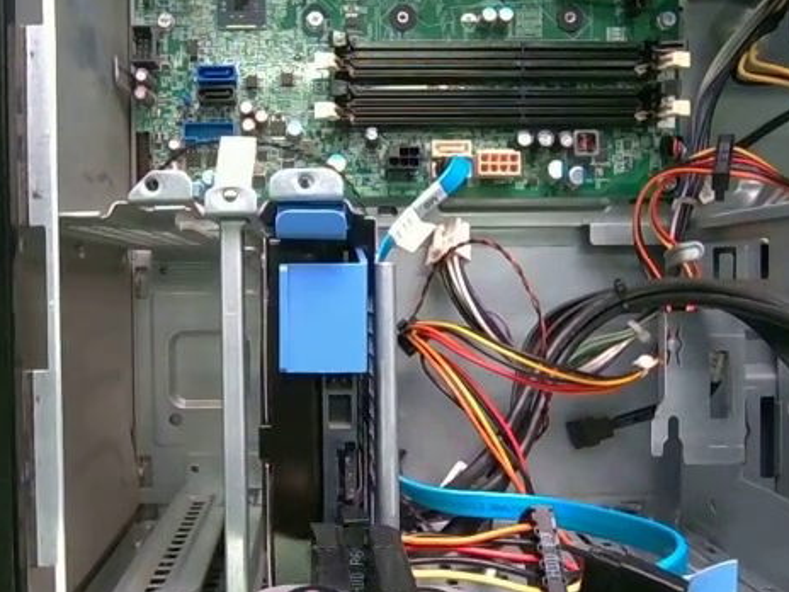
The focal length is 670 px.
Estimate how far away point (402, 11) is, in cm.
30.2
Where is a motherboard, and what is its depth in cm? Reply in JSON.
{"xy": [376, 26], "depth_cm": 30.2}
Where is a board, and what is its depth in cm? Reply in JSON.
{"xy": [247, 5], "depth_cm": 30.1}
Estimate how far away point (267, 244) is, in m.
0.165
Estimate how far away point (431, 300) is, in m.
0.314
